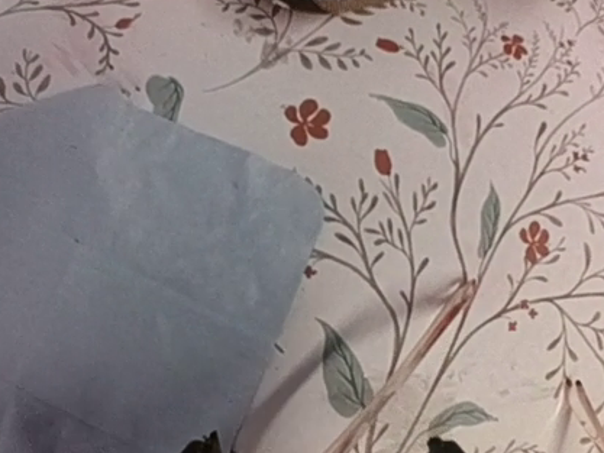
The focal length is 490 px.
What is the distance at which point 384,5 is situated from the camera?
18.5 cm

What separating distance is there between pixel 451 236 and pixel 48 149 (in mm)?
139

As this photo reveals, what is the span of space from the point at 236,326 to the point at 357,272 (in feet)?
0.137

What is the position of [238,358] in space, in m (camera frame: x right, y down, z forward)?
(-0.019, 0.040, 0.144)

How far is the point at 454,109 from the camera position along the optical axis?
179mm

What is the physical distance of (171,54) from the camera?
0.163 meters

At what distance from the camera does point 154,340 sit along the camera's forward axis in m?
0.141

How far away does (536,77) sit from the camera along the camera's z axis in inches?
7.57

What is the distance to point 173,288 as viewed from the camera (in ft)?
0.476

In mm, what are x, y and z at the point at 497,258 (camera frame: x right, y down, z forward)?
(70, 12, 168)

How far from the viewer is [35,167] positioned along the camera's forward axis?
14.4 cm

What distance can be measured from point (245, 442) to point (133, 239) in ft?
0.230

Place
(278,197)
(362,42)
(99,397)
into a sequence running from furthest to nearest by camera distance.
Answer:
(362,42) → (278,197) → (99,397)

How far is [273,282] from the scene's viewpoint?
0.496 ft

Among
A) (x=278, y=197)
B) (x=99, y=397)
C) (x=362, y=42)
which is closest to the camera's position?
(x=99, y=397)

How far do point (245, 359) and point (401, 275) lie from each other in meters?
0.057

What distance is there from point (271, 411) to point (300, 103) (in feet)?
0.335

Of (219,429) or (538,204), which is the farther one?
(538,204)

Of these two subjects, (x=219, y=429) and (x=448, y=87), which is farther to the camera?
(x=448, y=87)

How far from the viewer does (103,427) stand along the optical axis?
0.132 m

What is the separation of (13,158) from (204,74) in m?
0.071

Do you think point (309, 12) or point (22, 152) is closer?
point (22, 152)

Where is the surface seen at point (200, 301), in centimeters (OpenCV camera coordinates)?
(-3.1, 2.3, 14.6)
